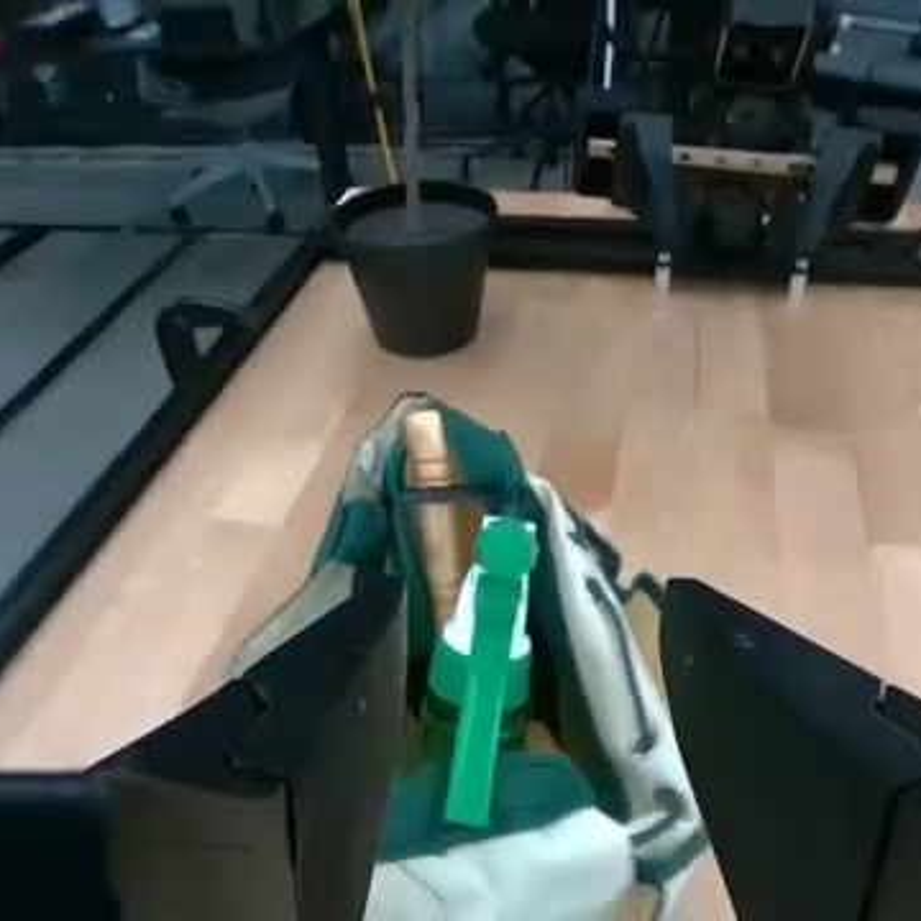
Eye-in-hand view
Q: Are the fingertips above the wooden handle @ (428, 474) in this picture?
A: No.
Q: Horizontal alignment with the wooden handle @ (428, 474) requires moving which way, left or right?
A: I'm going with left.
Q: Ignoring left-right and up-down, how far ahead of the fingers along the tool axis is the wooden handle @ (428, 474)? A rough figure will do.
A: About 0.19 meters, forward only.
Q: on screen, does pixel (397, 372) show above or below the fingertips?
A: In the 2D image, pixel (397, 372) is above the fingertips.
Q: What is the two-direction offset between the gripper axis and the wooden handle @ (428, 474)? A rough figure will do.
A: Move 0.02 meters left and 0.05 meters down.
